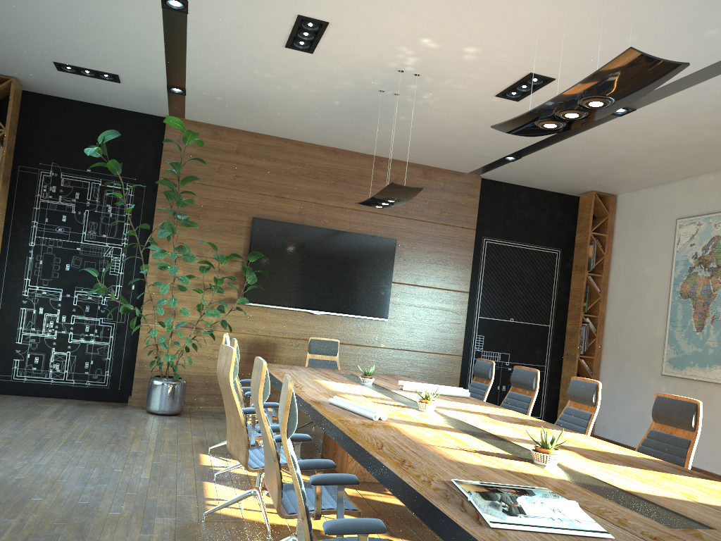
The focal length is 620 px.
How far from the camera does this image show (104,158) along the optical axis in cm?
788

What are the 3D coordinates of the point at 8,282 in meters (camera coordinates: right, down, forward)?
(-4.28, -0.21, 7.58)

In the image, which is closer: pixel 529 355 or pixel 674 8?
pixel 674 8

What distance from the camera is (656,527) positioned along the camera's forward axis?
83.1 inches

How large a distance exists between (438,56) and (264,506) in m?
3.89

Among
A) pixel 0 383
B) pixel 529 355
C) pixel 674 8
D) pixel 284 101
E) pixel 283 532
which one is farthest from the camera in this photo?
pixel 529 355

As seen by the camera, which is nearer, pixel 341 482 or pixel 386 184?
pixel 341 482

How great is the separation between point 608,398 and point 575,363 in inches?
26.4

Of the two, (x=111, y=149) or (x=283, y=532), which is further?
(x=111, y=149)

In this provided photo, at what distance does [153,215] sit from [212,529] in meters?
5.19

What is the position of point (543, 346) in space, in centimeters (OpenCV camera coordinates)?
(282, 73, 962)

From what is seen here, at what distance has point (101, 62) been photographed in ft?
21.0

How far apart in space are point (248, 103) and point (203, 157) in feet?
4.15

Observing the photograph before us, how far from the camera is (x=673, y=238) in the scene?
8.25 meters

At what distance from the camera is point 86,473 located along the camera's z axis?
472 cm

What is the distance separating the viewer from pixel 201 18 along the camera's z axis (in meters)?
5.16

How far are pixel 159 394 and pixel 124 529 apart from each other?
3813 mm

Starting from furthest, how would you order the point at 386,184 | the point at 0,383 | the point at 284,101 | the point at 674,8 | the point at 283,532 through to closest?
the point at 386,184 → the point at 0,383 → the point at 284,101 → the point at 674,8 → the point at 283,532

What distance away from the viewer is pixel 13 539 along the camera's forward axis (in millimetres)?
3344

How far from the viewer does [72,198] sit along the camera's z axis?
7777 millimetres

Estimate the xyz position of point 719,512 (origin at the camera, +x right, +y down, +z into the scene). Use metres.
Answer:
(1.39, 0.83, 2.42)

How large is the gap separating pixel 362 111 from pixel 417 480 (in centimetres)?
540

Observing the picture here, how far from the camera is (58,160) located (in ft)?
25.4
